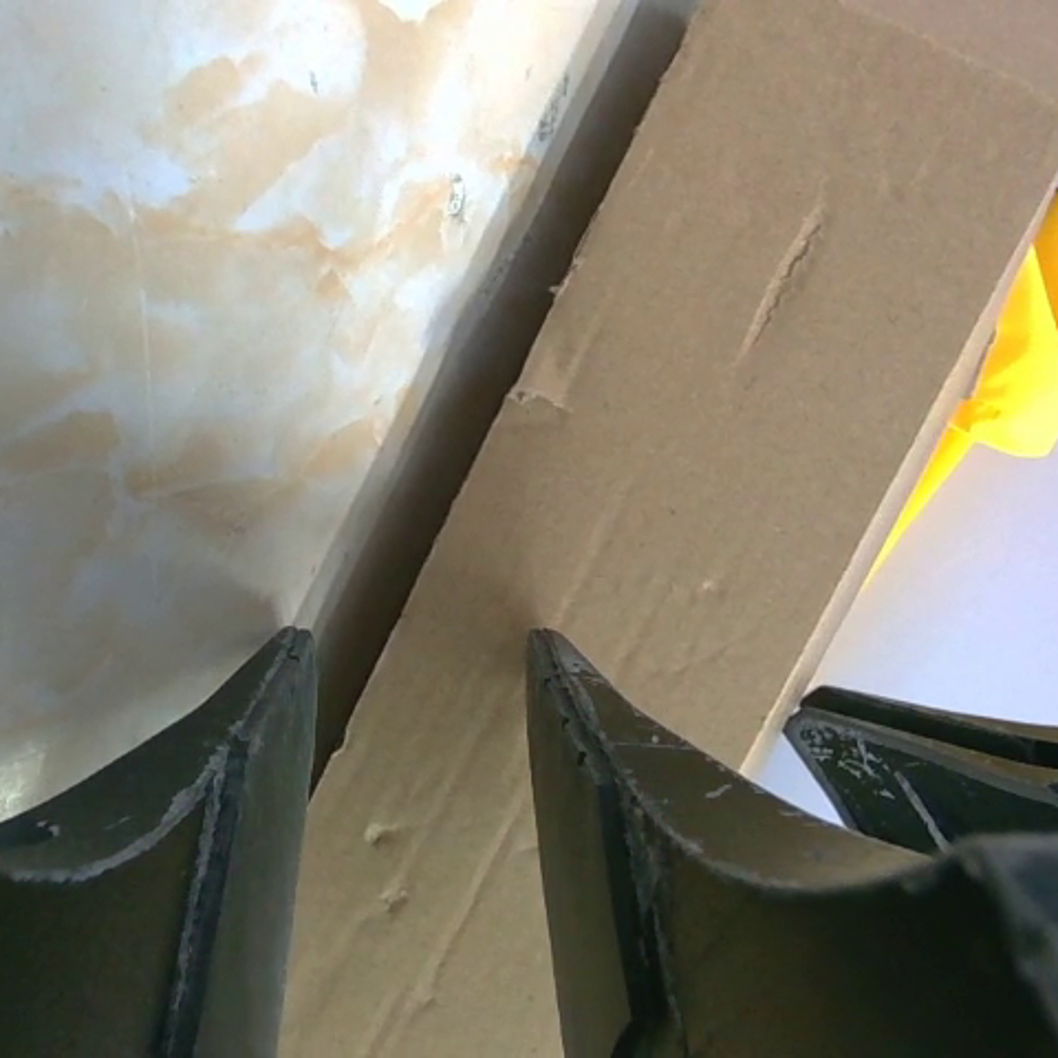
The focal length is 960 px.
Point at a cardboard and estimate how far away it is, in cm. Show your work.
Position in the image: (770, 325)
Endpoints: (487, 436), (841, 611)
Apparent size = √((841 - 487)² + (611 - 436)²) = 395 px
Actual size ≈ 6.0 cm
Distance from the camera = focal length · actual size / apparent size = 960 · 6.0 / 395 = 14.6 cm
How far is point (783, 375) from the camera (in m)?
0.14
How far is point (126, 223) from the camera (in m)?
0.10
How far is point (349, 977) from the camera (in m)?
0.16
